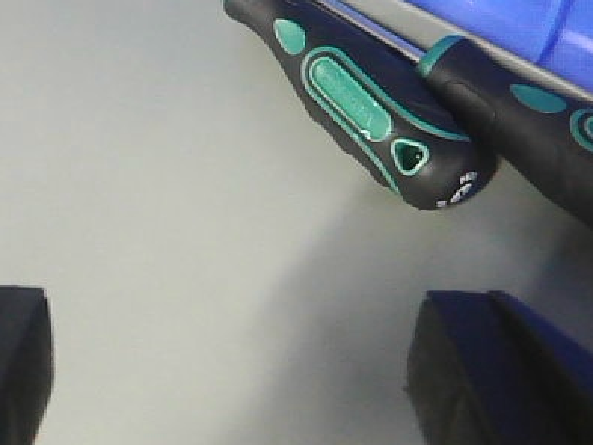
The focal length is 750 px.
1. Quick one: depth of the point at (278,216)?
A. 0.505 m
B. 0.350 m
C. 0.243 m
C. 0.243 m
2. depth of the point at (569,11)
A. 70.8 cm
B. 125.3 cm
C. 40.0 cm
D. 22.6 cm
D. 22.6 cm
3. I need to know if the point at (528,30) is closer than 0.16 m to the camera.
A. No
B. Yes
A. No
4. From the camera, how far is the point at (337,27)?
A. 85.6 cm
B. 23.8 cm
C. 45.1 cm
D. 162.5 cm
B. 23.8 cm
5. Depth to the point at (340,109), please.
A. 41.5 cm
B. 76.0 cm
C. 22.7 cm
C. 22.7 cm
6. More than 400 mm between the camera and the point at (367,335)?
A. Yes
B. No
B. No
